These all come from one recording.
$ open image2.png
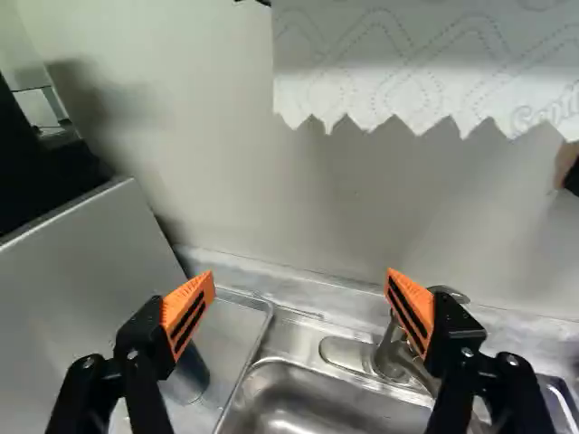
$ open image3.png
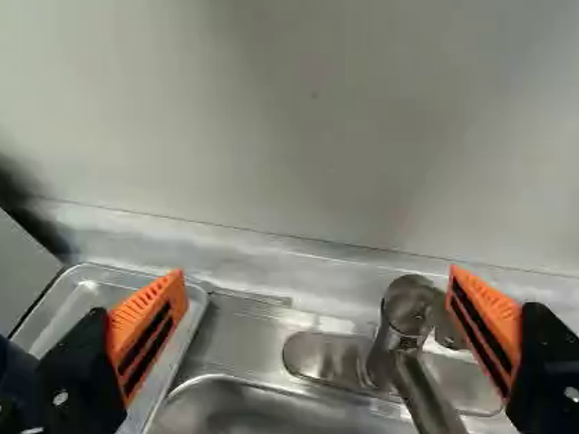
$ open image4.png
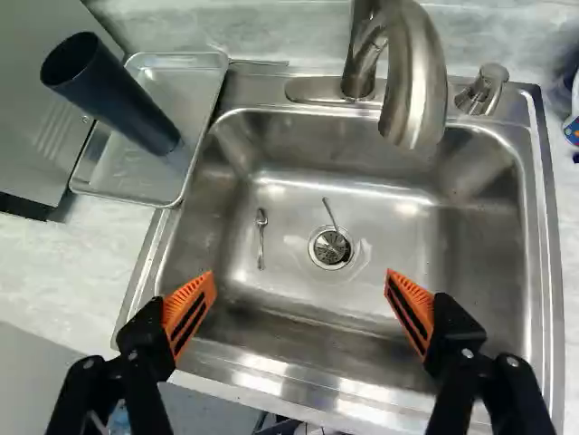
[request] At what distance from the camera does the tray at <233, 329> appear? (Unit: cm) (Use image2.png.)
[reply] About 48.3 centimeters.
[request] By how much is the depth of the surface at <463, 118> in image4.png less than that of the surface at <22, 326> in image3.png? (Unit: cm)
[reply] 10.4 centimeters.
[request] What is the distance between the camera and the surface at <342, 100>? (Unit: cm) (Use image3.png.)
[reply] About 26.3 centimeters.
